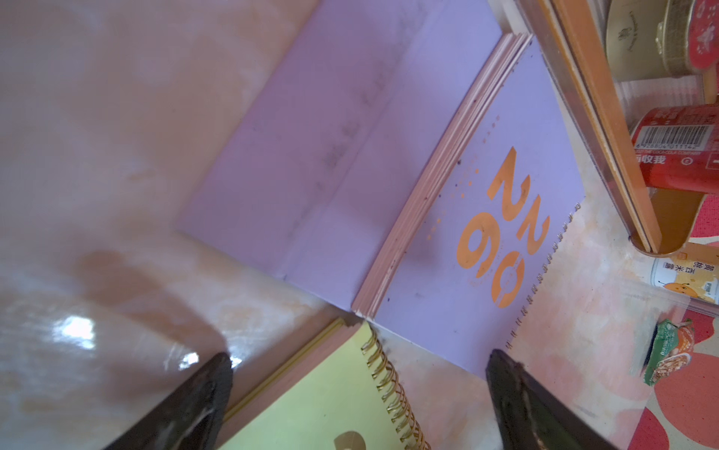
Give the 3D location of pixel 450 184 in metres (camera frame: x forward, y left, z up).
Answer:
(0.117, -0.044, 0.016)

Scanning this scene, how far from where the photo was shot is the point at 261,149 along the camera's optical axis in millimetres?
88

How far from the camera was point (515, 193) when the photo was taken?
144 millimetres

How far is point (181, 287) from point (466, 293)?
13.3 centimetres

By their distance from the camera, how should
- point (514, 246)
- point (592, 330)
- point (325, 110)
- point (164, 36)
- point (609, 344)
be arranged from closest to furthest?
point (164, 36) < point (325, 110) < point (514, 246) < point (592, 330) < point (609, 344)

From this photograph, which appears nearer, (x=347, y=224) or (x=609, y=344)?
(x=347, y=224)

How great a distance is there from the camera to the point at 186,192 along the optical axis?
0.264ft

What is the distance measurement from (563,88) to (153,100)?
220 mm

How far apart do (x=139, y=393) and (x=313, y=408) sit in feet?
0.204

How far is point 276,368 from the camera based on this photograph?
0.107 metres

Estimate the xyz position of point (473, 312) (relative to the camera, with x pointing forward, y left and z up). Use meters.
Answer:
(0.147, -0.070, -0.051)

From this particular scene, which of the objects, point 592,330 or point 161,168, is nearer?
point 161,168

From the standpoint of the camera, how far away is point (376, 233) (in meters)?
0.114

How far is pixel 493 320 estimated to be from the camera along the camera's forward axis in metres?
0.159

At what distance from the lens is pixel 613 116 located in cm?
16.4

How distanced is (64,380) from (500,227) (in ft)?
0.611

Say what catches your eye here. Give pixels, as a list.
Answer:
- cola can (677, 148)

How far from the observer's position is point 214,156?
0.082m
